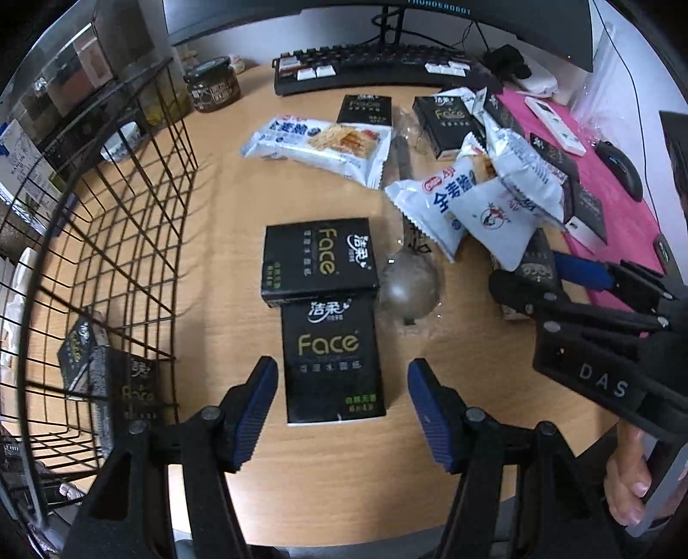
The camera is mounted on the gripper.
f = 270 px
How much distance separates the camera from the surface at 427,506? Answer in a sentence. The distance between the lens and the surface at 427,506 is 10.0 centimeters.
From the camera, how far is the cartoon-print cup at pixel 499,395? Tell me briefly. This photo doesn't show any cartoon-print cup.
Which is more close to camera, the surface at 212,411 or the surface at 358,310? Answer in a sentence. For the surface at 212,411 versus the surface at 358,310, closer to the camera is the surface at 212,411.
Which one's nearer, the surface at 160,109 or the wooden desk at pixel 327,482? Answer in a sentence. Between the surface at 160,109 and the wooden desk at pixel 327,482, the one more in the foreground is the wooden desk at pixel 327,482.
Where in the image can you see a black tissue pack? 333,359
